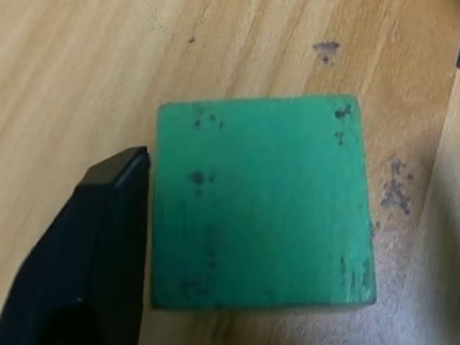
<question>How far is the green block at pixel (265, 203) from me, looking through this camera?</question>
<answer>I'd say 0.113m.</answer>
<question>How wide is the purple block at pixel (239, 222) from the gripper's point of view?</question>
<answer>This image doesn't seem to have a purple block in it.</answer>
